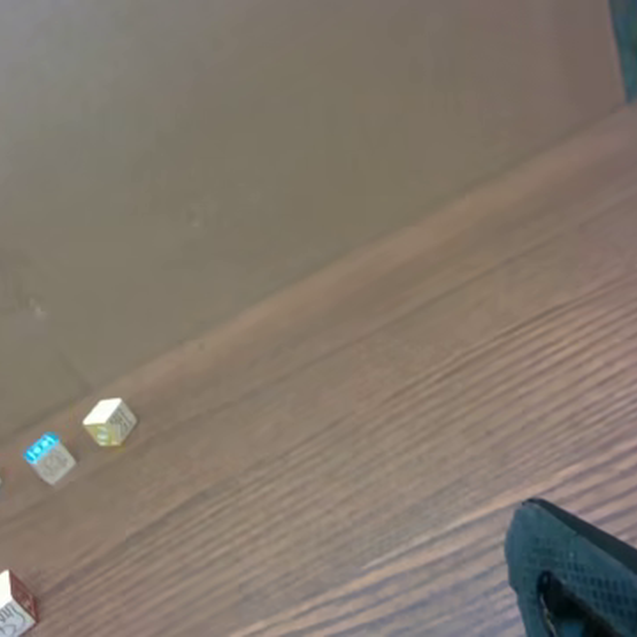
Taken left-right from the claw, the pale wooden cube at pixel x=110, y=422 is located 4.4 inches left.
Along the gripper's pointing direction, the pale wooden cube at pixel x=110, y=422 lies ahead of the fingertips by 13.9 inches.
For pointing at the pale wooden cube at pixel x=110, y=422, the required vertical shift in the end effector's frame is down.
